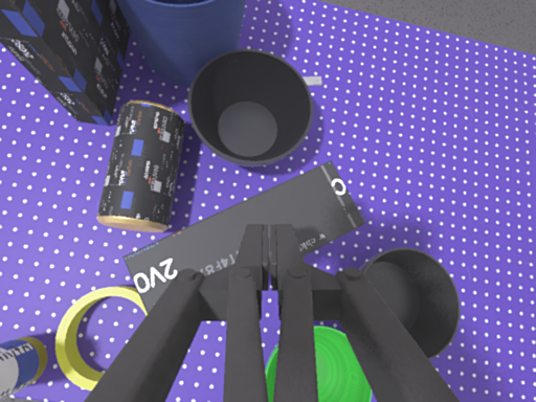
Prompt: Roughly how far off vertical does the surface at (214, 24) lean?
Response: 4 degrees.

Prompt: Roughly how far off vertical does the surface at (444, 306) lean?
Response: 11 degrees.

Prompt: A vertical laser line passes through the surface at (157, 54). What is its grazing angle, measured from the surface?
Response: 4 degrees.

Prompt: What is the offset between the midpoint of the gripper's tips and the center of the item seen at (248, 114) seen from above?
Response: 153 millimetres.

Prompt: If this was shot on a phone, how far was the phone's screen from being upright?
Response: 76 degrees.

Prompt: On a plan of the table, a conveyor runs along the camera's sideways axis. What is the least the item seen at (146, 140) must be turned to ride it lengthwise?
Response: 84 degrees.

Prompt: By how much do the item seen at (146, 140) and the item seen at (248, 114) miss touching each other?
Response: 11 millimetres.

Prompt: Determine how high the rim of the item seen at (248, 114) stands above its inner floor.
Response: 58 millimetres.

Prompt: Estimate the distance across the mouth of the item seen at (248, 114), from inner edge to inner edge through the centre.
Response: 122 millimetres.

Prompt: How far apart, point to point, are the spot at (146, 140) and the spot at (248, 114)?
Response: 133 millimetres.

